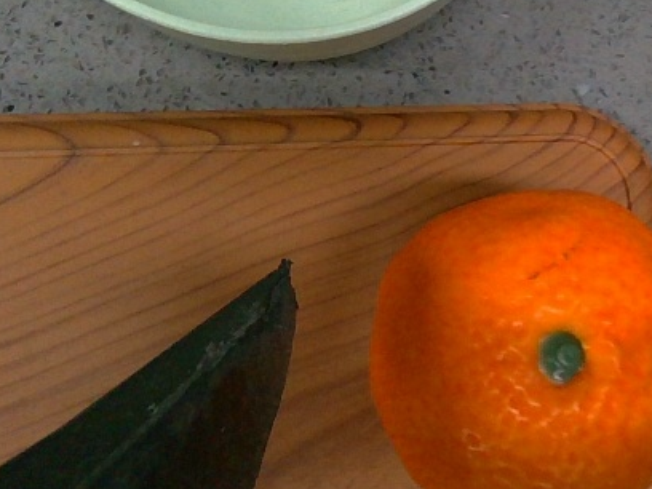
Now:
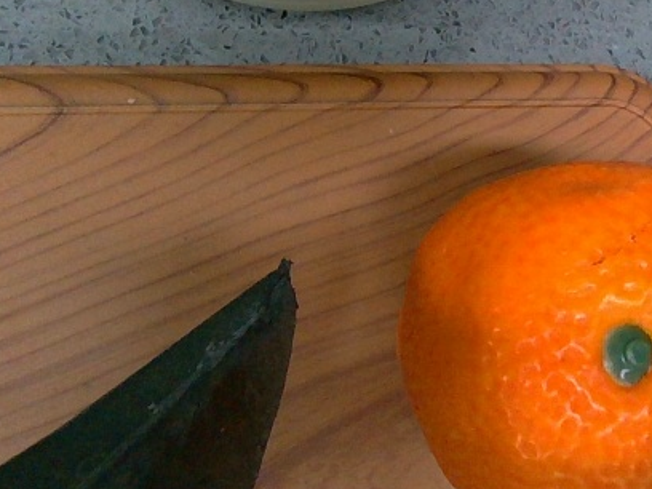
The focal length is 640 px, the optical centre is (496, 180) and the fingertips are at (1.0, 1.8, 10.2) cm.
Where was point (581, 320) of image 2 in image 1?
[518, 327]
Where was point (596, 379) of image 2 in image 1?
[532, 379]
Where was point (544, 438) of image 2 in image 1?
[486, 431]
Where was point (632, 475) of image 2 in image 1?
[565, 464]
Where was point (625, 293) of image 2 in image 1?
[558, 303]
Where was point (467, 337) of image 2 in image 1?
[421, 344]
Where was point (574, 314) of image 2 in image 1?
[512, 321]
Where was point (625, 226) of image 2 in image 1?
[558, 245]
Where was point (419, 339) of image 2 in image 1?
[384, 348]
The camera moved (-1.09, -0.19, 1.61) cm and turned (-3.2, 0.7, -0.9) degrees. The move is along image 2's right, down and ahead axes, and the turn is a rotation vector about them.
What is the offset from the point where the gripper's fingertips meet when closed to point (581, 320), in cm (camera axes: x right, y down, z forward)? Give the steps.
Match in image 1: (518, 327)
Lens distortion: small
With the camera's turn undone = (518, 327) rotated by (3.2, -0.7, 0.9) degrees = (508, 290)
Shift in x = 508 - 581 = -73 px
Pixels from centre = 508 - 496 = 12 px
Depth = (focal length × move right - pixels from centre × move ahead) / shift = (640 × (-1.09) - 12 × 1.61) / (-73) = (-697.6 - 19.32) / (-73) = -716.92 / (-73) = 9.8 cm
Right of the camera = (x - centre x) × depth / focal length = (581 - 496) × 9.8 / 640 = 1.3 cm
Down from the camera = (y - centre y) × depth / focal length = (320 - 180) × 9.8 / 640 = 2.1 cm
From the fingertips = (right, down, depth) - fingertips = (1.3, 2.1, 9.8) - (1.0, 1.8, 10.2) = (0.3, 0.3, -0.4) cm
Would closing now pinch that exact spot? yes
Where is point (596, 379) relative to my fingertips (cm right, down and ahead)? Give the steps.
Match in image 1: (532, 379)
Lens distortion: small
With the camera's turn undone = (532, 379) rotated by (3.2, -0.7, 0.9) degrees = (521, 341)
Shift in x = 521 - 596 = -75 px
Pixels from centre = 521 - 496 = 25 px
Depth = (focal length × move right - pixels from centre × move ahead) / shift = (640 × (-1.09) - 25 × 1.61) / (-75) = (-697.6 - 40.25) / (-75) = -737.85 / (-75) = 9.8 cm
Right of the camera = (x - centre x) × depth / focal length = (596 - 496) × 9.8 / 640 = 1.5 cm
Down from the camera = (y - centre y) × depth / focal length = (379 - 180) × 9.8 / 640 = 3.0 cm
From the fingertips = (right, down, depth) - fingertips = (1.5, 3.0, 9.8) - (1.0, 1.8, 10.2) = (0.5, 1.2, -0.4) cm
Would closing now pinch that exact spot? yes
